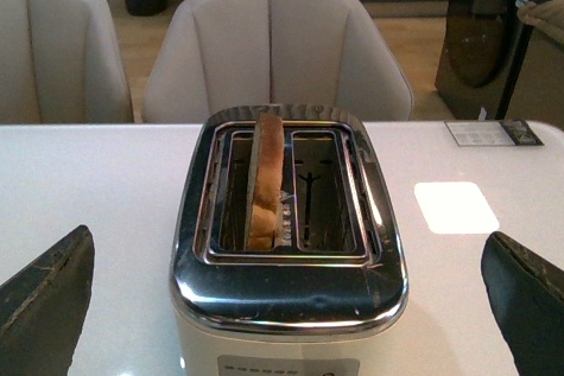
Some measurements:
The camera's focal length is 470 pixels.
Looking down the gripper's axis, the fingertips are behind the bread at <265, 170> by 19 cm.
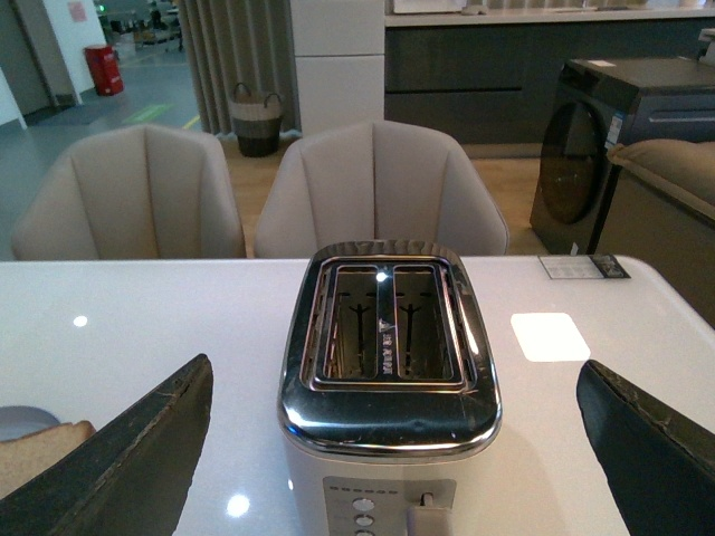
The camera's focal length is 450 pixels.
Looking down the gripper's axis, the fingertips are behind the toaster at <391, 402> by 12 cm.
